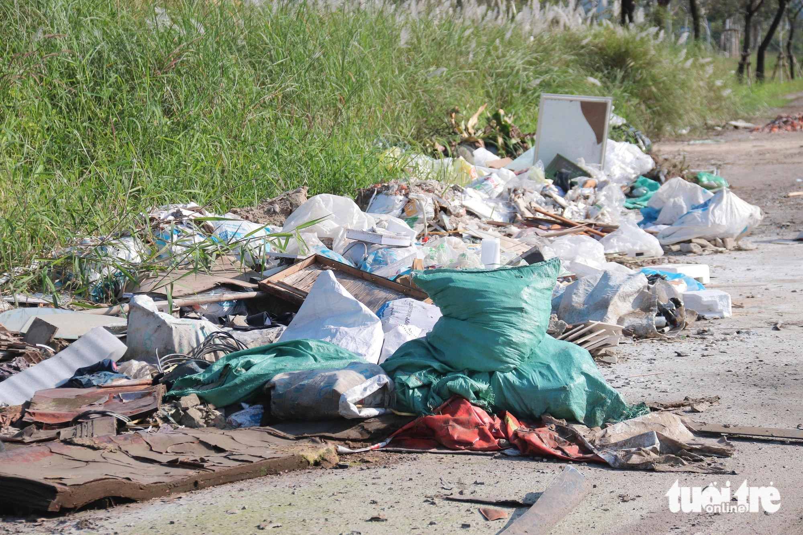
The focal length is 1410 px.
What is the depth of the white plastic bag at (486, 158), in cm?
1695.3
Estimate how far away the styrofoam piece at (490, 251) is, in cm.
978.9
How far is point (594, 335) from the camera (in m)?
7.988
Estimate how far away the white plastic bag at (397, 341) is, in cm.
751.2
